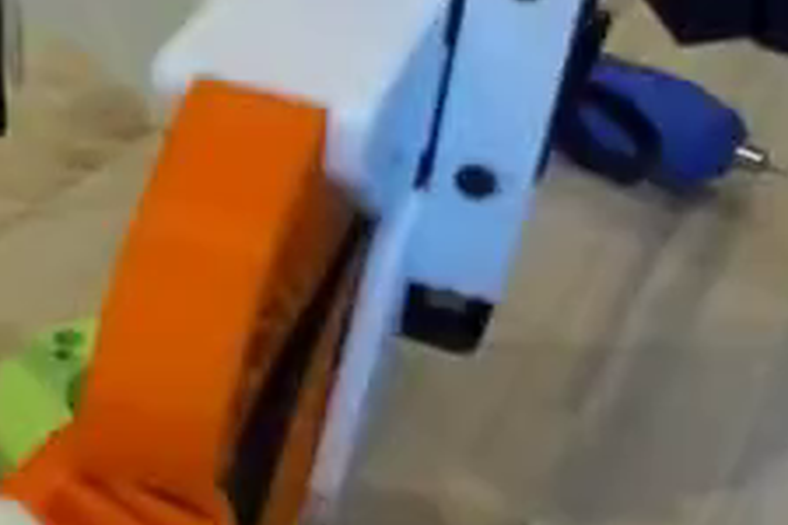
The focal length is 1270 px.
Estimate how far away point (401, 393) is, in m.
0.454
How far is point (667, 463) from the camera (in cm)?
44.2
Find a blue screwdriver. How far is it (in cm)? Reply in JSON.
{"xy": [656, 117], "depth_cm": 57.5}
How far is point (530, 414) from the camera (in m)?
0.454
